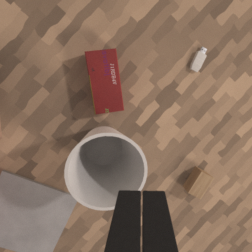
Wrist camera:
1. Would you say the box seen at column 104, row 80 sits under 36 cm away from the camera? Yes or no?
yes
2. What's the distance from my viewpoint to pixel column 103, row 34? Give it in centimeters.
26 cm
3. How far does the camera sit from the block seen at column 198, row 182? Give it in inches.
11 in
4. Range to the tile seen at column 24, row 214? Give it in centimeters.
28 cm
